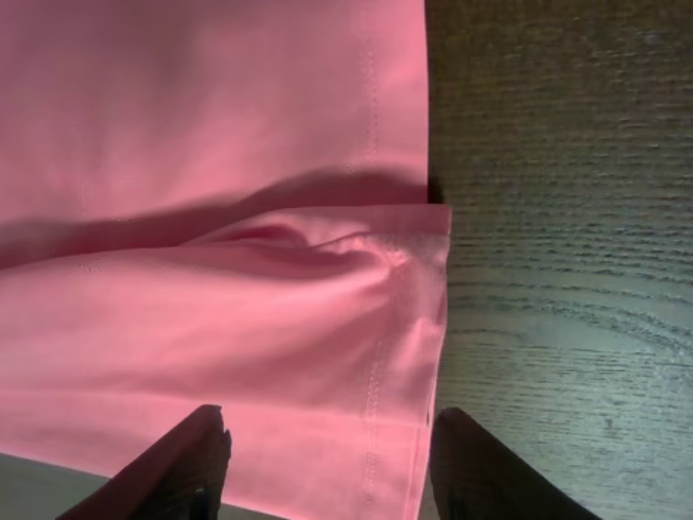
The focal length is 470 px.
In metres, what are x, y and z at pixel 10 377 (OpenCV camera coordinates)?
(-0.132, 0.046, 0.177)

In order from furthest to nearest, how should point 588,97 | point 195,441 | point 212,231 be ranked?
1. point 212,231
2. point 588,97
3. point 195,441

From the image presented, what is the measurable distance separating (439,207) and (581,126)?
0.044 m

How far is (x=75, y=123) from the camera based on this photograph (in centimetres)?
14.9

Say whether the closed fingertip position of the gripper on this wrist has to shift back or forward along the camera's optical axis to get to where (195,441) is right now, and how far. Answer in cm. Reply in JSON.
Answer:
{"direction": "back", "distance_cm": 2.1}

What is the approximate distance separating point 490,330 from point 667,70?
8.9 cm

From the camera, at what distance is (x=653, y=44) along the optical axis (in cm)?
12.1

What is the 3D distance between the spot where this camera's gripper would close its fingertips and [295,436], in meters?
0.084

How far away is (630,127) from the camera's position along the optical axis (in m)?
0.130

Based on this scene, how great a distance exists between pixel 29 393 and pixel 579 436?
0.704 ft

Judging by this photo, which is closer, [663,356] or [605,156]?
[605,156]

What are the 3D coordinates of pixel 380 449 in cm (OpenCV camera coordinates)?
(1.2, 6.8, 16.7)

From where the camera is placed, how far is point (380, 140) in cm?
13.9

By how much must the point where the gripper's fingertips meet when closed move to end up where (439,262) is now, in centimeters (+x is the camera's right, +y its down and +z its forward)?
(3.2, -3.4, 4.8)

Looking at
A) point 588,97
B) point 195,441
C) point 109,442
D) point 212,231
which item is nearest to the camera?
point 195,441

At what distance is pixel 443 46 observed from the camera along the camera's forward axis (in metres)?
0.130

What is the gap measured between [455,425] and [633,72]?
0.343 ft

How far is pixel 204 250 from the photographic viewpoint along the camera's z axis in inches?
5.80

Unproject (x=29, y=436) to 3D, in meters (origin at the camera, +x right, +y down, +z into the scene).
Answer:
(-0.139, 0.078, 0.198)

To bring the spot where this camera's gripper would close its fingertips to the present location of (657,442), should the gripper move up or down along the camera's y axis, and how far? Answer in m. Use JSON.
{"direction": "down", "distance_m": 0.030}

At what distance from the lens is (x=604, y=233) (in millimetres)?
142

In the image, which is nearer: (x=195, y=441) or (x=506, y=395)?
(x=195, y=441)

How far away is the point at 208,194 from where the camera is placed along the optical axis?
15.1 cm

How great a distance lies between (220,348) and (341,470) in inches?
2.56

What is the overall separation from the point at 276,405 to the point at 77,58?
5.16 inches

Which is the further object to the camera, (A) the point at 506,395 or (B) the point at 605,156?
(A) the point at 506,395

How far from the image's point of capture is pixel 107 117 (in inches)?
5.74
